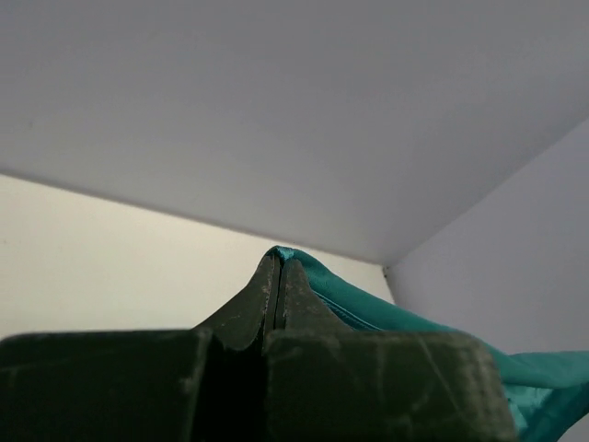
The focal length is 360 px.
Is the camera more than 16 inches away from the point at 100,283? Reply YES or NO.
YES.
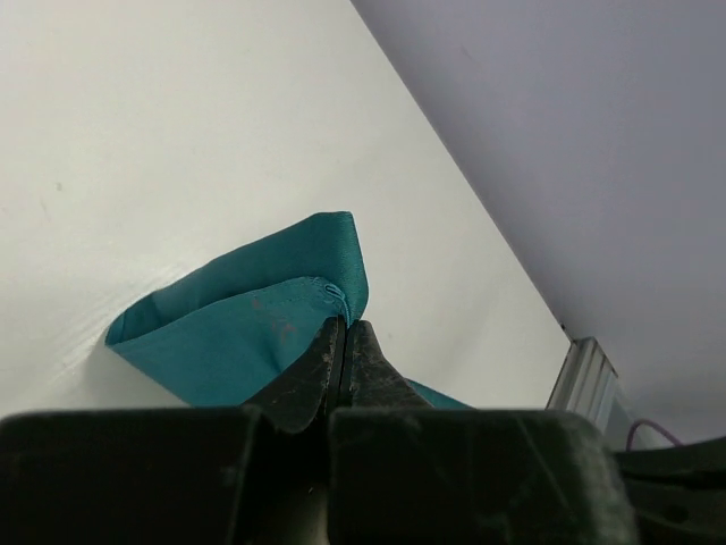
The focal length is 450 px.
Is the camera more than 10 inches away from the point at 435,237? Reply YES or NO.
YES.
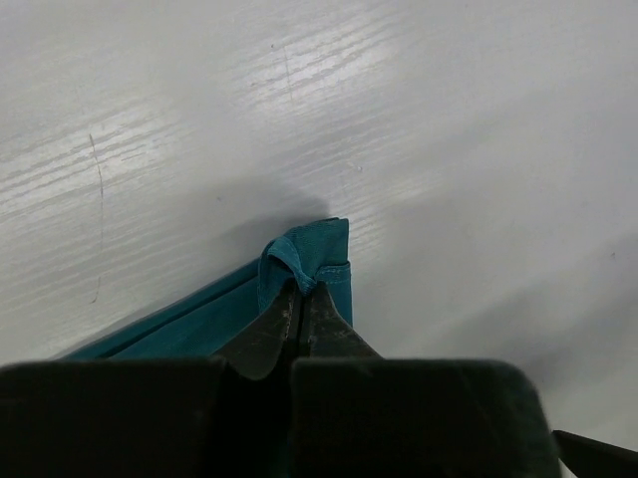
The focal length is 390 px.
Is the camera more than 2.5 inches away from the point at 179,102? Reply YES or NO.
YES.
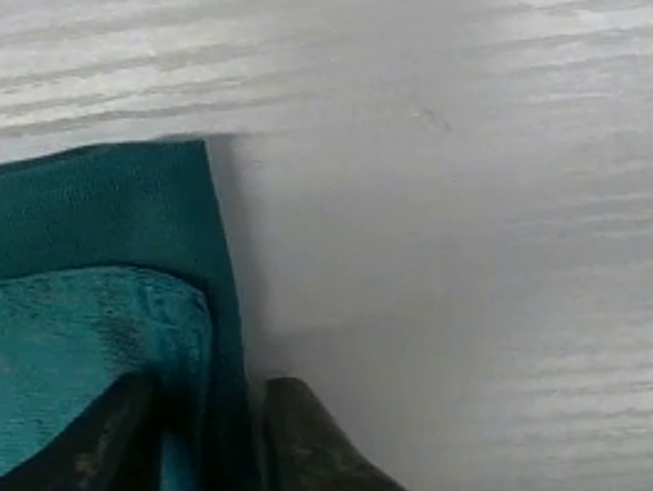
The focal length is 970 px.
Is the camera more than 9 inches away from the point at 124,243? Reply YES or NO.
NO.
